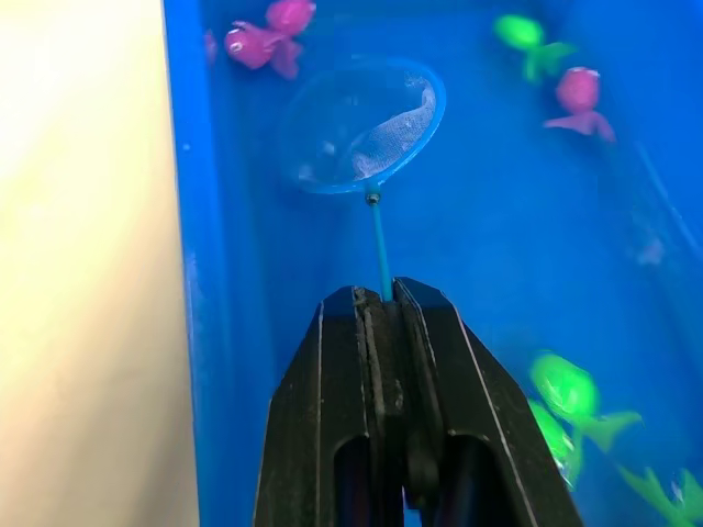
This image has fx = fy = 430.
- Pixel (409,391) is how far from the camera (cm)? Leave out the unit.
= 6.4
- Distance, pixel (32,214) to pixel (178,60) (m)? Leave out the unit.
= 0.110
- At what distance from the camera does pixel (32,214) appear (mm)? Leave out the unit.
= 180
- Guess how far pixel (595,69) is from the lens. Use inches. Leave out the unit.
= 7.3
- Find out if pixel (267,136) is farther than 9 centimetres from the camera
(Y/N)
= Y
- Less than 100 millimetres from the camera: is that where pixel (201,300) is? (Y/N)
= Y
